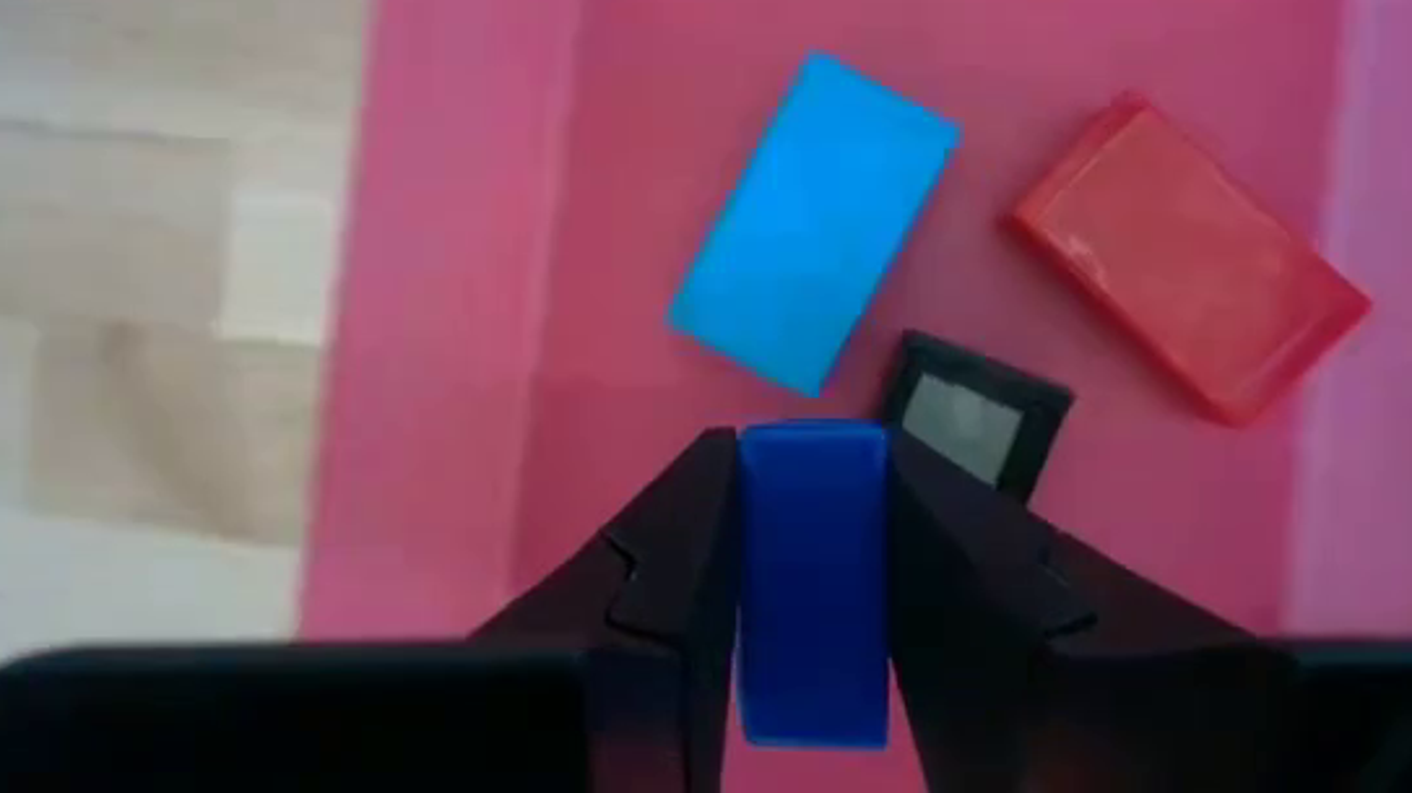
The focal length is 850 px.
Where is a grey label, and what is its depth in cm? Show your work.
Location: (971, 409)
Endpoints: (908, 405), (1010, 450)
Size in pixels = √((1010 - 908)² + (450 - 405)²) = 111 px
Real size ≈ 2.2 cm
Depth = focal length · real size / size in pixels = 850 · 2.2 / 111 = 16.8 cm
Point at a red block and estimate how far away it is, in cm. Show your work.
Location: (1184, 256)
Endpoints: (1072, 145), (1303, 373)
Size in pixels = √((1303 - 1072)² + (373 - 145)²) = 325 px
Real size ≈ 6.1 cm
Depth = focal length · real size / size in pixels = 850 · 6.1 / 325 = 16.0 cm
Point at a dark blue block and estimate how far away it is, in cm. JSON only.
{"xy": [810, 599], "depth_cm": 9.1}
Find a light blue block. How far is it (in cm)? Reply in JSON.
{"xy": [812, 222], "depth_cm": 16.9}
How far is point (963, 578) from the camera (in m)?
0.072
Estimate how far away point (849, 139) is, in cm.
16.8
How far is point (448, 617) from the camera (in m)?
0.196
